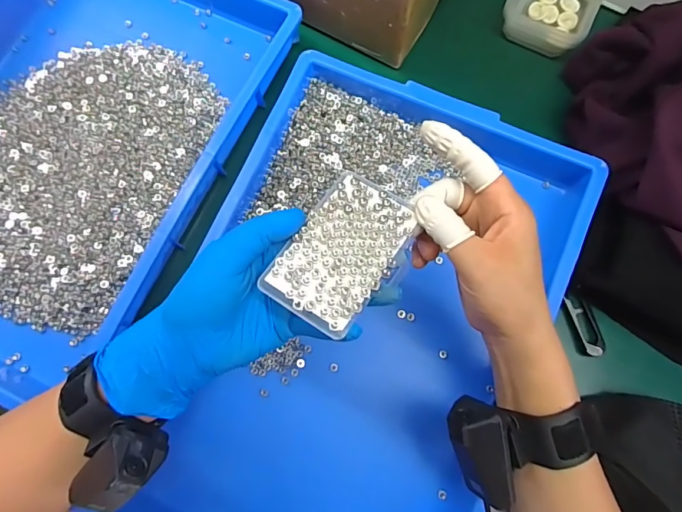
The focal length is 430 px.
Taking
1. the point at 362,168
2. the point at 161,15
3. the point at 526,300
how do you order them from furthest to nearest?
the point at 161,15 → the point at 362,168 → the point at 526,300

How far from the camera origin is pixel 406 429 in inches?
14.43

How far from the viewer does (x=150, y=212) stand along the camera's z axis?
15.70 inches

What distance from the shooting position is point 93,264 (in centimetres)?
38.9

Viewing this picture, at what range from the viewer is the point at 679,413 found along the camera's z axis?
0.346m

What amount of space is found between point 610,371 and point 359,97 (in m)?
0.337

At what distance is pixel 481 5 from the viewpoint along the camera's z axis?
1.603 feet

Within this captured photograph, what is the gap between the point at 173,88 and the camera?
17.01 inches

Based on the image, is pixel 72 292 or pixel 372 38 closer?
pixel 72 292

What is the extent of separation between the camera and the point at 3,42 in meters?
0.451

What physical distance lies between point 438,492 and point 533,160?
305 mm

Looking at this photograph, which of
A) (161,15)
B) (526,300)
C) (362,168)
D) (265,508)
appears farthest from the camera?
(161,15)

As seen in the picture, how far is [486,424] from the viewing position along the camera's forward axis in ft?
0.880

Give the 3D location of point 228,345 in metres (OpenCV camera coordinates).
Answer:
(-0.068, 0.054, 0.261)

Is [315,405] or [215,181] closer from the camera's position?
[315,405]

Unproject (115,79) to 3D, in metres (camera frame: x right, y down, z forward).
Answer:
(-0.224, -0.175, 0.432)

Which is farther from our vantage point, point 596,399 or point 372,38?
point 372,38

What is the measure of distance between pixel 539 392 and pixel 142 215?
1.156ft

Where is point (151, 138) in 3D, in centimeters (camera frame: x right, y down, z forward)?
(-18.3, -11.3, 41.9)

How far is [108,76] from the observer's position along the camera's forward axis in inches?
16.98

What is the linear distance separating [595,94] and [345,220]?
0.985 ft

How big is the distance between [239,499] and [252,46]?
0.428 m

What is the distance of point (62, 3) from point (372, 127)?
1.205ft
